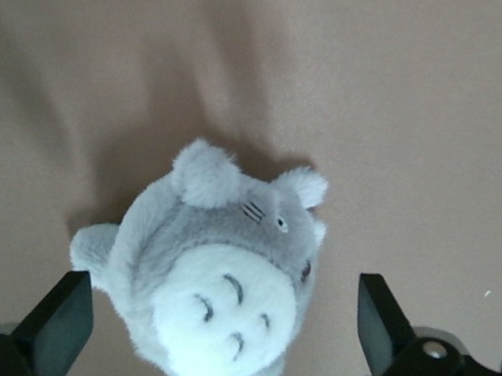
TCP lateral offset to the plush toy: left 6 mm
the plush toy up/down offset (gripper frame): up 16 mm
